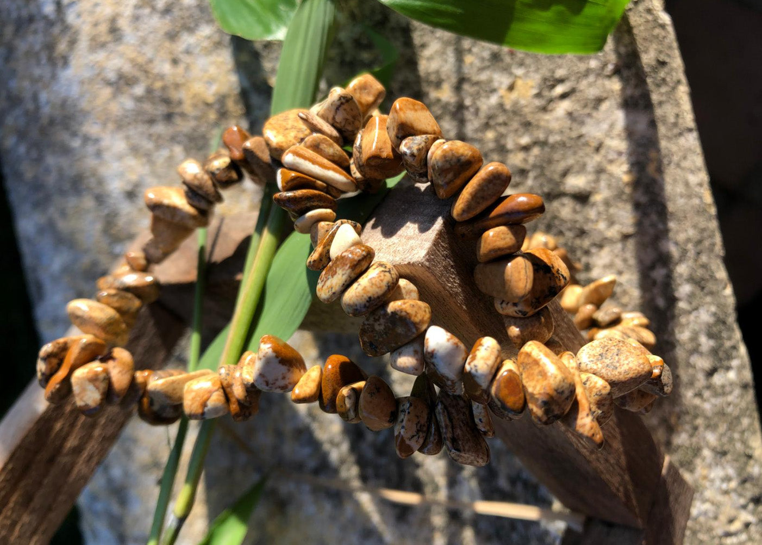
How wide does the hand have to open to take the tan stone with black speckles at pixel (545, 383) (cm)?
Looks like 0.6 centimetres.
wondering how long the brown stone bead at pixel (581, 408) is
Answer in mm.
About 12 millimetres.
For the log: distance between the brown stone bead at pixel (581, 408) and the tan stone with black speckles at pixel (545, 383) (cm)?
About 0.6 centimetres.
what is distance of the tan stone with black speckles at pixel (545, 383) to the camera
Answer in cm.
About 8.4 centimetres from the camera.
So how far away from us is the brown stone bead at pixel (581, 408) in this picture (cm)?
8.5 centimetres or so.
